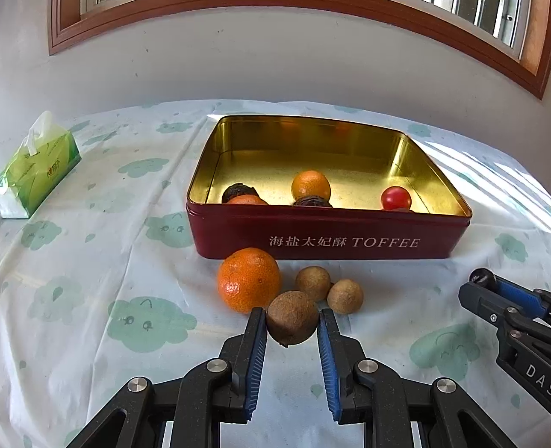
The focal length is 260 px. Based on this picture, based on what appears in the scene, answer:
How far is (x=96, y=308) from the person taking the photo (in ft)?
0.51

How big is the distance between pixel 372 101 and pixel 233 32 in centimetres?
38.5

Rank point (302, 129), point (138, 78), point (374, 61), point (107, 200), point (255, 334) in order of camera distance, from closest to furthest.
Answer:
point (255, 334) < point (107, 200) < point (302, 129) < point (374, 61) < point (138, 78)

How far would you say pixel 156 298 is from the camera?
0.551ft

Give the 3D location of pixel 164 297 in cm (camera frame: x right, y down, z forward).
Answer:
(-7.9, 5.0, 16.9)

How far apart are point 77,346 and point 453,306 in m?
0.29

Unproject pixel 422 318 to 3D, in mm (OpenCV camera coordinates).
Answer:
(108, 68, 163)

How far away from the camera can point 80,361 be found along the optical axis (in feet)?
0.41

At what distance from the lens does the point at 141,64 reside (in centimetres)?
53.3

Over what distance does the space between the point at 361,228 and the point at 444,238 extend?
0.273 ft

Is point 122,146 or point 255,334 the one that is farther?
point 122,146

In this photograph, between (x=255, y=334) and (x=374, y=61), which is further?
(x=374, y=61)

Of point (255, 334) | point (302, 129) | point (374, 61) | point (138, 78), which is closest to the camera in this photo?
point (255, 334)

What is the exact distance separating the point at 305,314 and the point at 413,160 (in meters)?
0.27

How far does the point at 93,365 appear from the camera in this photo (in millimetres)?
124

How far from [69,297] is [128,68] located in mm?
651

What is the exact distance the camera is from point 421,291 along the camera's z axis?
0.18m

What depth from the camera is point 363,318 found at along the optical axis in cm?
16.4

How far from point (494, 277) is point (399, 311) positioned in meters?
0.08

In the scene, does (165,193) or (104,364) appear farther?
(165,193)

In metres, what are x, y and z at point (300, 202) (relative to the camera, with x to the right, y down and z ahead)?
(0.019, -0.017, 0.205)

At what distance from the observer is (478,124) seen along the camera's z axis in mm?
575

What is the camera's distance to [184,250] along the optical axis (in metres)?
0.20
